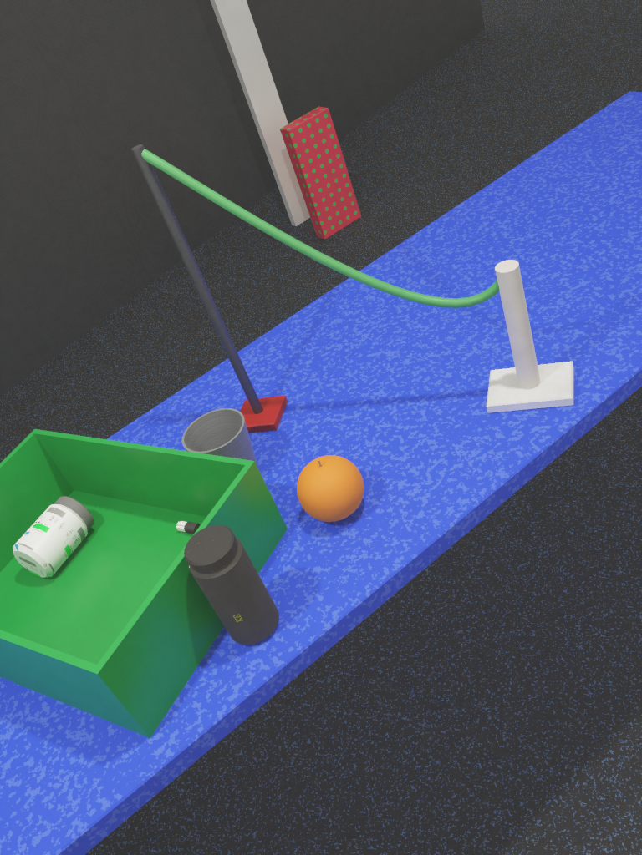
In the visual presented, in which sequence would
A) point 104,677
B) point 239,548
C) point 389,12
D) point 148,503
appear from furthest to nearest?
point 389,12 > point 148,503 > point 239,548 > point 104,677

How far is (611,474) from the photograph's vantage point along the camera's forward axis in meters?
2.11

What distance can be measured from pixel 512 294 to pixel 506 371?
0.16 metres

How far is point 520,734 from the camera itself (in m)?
1.67

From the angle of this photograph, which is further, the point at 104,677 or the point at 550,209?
the point at 550,209

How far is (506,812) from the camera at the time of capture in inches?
61.30

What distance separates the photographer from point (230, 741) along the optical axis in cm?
186.0

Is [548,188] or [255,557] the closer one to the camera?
[255,557]

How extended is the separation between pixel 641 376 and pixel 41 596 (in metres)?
0.84

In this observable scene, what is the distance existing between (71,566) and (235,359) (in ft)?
1.19

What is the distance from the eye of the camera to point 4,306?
134.01 inches

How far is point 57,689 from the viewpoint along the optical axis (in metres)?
0.91

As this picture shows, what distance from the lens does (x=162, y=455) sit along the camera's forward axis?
1051 mm

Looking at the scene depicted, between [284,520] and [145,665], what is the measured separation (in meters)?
0.28

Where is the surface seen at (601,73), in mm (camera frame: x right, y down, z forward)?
(1407, -1776, 4140)

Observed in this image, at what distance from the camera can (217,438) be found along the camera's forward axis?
1143 millimetres

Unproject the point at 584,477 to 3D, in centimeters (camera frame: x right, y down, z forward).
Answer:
(68.2, 12.9, 213.5)
